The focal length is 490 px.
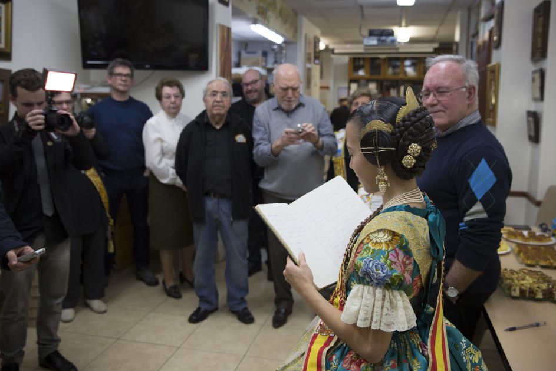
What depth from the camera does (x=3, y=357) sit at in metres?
2.46

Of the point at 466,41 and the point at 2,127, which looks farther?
the point at 466,41

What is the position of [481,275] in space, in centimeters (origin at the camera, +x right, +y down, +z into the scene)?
(81, 36, 193)

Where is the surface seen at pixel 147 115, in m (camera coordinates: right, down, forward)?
(-1.09, -0.58, 4.06)

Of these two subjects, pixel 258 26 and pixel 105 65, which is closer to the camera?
pixel 105 65

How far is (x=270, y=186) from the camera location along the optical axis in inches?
132

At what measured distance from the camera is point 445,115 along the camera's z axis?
196cm

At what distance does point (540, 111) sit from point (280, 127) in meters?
2.32

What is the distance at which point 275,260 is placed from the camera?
11.2 feet

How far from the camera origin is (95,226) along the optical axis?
2981mm

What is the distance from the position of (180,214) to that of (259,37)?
6714 millimetres

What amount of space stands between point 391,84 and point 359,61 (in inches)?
42.9

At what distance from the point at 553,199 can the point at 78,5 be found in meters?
4.16

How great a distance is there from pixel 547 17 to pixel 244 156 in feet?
8.87

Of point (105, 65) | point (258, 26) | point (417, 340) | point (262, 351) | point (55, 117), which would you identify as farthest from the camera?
point (258, 26)

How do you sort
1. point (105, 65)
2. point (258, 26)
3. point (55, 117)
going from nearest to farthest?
point (55, 117), point (105, 65), point (258, 26)

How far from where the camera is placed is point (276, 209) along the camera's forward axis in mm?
1611

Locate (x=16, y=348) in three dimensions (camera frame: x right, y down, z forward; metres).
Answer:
(-1.32, 0.82, 2.46)

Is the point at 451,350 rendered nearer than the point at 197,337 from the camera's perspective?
Yes

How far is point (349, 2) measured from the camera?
7.44 metres

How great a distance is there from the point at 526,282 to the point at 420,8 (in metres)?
6.89

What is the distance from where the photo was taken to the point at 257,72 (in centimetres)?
437

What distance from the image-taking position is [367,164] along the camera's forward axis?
49.9 inches
